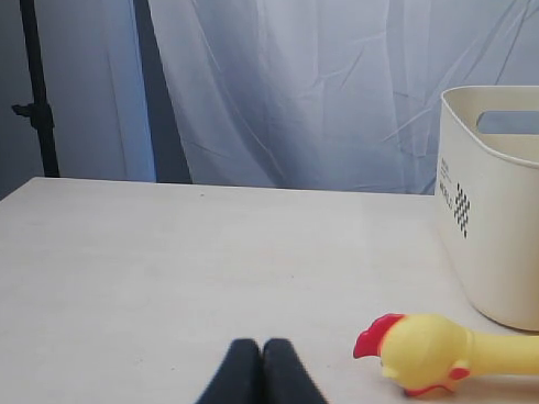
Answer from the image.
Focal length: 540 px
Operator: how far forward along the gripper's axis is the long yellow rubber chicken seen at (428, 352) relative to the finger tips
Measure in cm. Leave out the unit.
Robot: 20.0
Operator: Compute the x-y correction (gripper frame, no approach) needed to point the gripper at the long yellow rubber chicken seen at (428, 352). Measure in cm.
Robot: right 10.8, down 12.4
